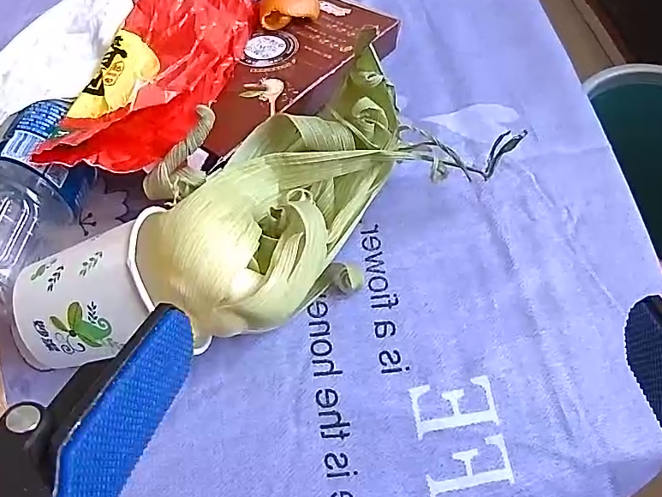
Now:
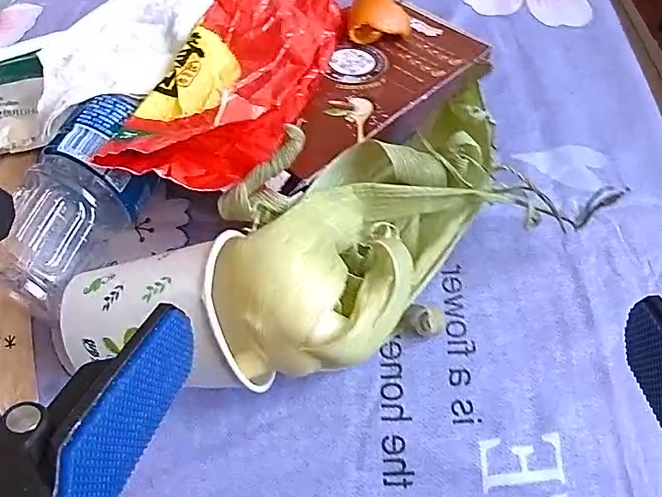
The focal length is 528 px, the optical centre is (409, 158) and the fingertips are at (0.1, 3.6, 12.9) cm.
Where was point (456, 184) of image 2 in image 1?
[363, 146]
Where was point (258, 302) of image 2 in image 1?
[179, 267]
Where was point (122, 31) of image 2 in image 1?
[53, 43]
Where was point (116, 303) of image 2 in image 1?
[58, 283]
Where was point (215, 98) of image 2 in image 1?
[137, 92]
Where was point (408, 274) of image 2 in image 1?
[322, 232]
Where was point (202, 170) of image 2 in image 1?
[127, 156]
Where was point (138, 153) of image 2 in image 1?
[69, 147]
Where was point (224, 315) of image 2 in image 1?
[151, 282]
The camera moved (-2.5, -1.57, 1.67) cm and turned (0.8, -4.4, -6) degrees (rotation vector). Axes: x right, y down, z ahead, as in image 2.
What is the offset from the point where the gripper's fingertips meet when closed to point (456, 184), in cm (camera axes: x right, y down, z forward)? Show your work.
Same point in image 1: (363, 146)
Lens distortion: small
Corrected for the turn = (363, 146) rotated by (-0.8, 4.4, 6) degrees = (405, 151)
Parallax in x = 405 - 456 = -51 px
Pixels from centre = 405 - 409 = -4 px
Depth = (focal length * move right - pixels from centre * move ahead) / parallax = (528 * (-2.5) - (-4) * 1.67) / (-51) = (-1320 - (-6.68)) / (-51) = -1313.32 / (-51) = 25.8 cm
Right of the camera = (x - centre x) * depth / focal length = (456 - 409) * 25.8 / 528 = 2.3 cm
Down from the camera = (y - centre y) * depth / focal length = (184 - 158) * 25.8 / 528 = 1.3 cm
From the fingertips = (right, down, depth) - fingertips = (2.3, 1.3, 25.8) - (0.1, 3.6, 12.9) = (2.2, -2.3, 12.9) cm
Between the fingers? no
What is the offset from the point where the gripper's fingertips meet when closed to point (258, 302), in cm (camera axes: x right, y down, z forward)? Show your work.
Same point in image 1: (179, 267)
Lens distortion: noticeable, but triangulation still works here
Corrected for the turn = (179, 267) rotated by (-0.8, 4.4, 6) degrees = (215, 249)
Parallax in y = 249 - 302 = -53 px
Pixels from centre = 249 - 158 = 91 px
Depth = (focal length * move down - pixels from centre * move ahead) / parallax = (528 * (-1.57) - 91 * 1.67) / (-53) = (-828.96 - 151.97) / (-53) = -980.93 / (-53) = 18.5 cm
Right of the camera ≈ -5.6 cm
Down from the camera ≈ 5.3 cm
From the fingertips = (right, down, depth) - fingertips = (-5.6, 5.3, 18.5) - (0.1, 3.6, 12.9) = (-5.7, 1.7, 5.6) cm
Between the fingers? no
